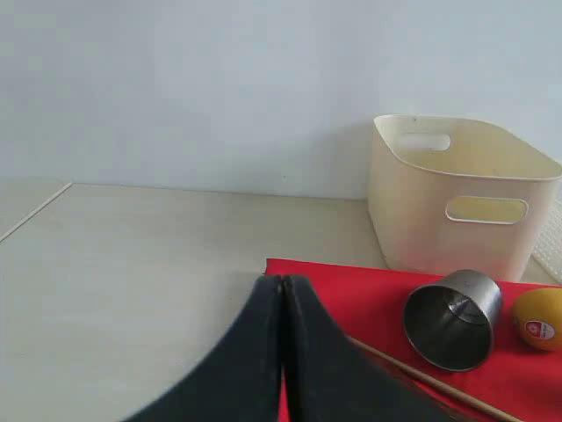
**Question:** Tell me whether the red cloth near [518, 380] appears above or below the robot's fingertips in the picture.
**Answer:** below

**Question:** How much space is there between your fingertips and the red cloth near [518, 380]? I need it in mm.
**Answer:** approximately 329 millimetres

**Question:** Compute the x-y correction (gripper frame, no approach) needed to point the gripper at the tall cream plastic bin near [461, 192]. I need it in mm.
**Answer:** 178 millimetres to the right, 80 millimetres down

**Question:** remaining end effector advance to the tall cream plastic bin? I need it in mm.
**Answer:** approximately 300 millimetres

